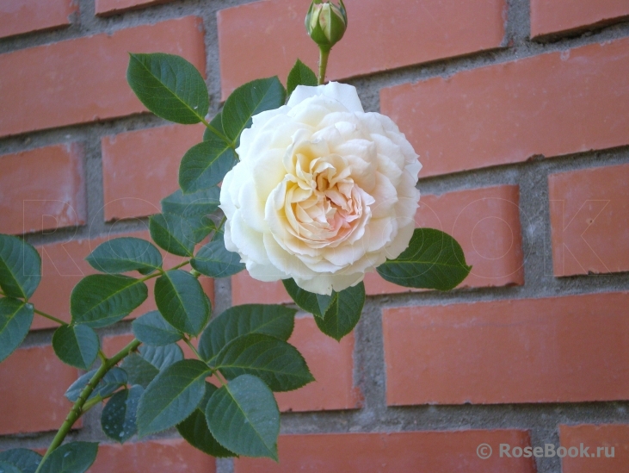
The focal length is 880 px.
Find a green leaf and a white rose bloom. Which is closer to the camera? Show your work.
Green leaf: pixel (428, 262), depth ≈ 51.3 cm
White rose bloom: pixel (320, 190), depth ≈ 44.2 cm
Compare the depths: 44.2 < 51.3
Closer: white rose bloom
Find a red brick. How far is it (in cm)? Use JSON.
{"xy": [394, 453], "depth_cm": 72.4}
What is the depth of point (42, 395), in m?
0.80
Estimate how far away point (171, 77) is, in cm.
53.8
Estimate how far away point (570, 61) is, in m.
0.69
